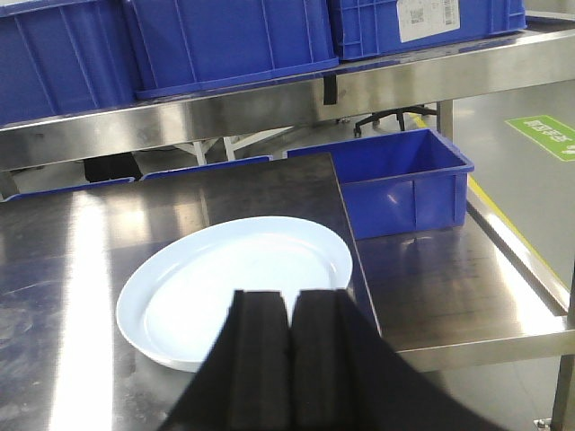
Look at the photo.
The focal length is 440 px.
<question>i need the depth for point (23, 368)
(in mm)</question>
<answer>About 327 millimeters.</answer>
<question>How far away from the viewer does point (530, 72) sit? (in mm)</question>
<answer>About 580 millimeters.</answer>
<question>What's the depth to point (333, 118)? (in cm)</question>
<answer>About 60.9 centimeters.</answer>
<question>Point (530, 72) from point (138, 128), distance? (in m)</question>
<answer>About 0.518 meters.</answer>
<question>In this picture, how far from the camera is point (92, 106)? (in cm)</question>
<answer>About 68.0 centimeters.</answer>
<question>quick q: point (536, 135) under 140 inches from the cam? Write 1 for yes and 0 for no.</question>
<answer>1</answer>
